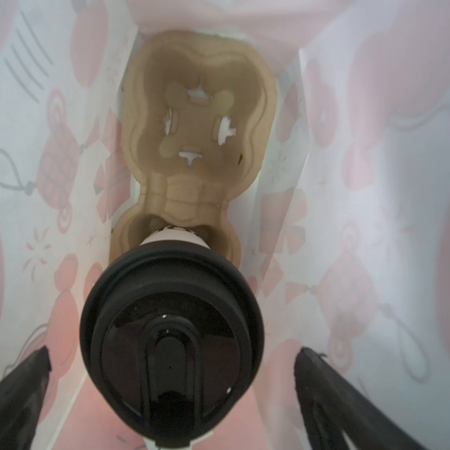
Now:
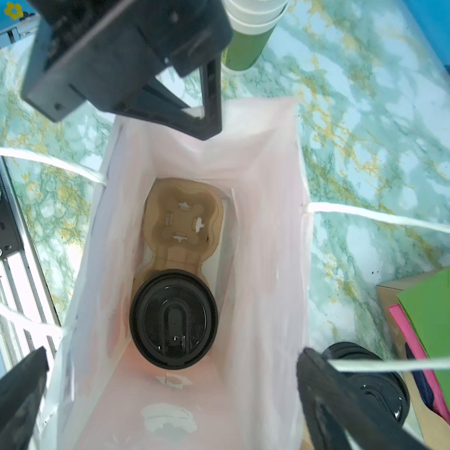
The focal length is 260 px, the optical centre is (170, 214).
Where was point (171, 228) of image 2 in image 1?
[175, 138]
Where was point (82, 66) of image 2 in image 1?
moved
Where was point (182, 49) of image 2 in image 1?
moved
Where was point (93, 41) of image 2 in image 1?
moved
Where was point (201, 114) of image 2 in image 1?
moved
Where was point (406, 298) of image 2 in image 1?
out of view
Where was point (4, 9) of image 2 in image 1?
out of view
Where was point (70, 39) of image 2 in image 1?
moved
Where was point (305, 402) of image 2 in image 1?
on the gripper
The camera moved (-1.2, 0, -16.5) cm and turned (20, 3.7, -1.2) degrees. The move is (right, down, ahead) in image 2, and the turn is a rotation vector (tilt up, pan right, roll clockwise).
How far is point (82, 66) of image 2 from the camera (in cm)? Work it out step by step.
Match in image 1: it moved, so can't triangulate
Depth by eye ≈ 8.4 cm
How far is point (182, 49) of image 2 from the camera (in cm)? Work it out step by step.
Match in image 1: it moved, so can't triangulate
Depth by eye ≈ 8.4 cm
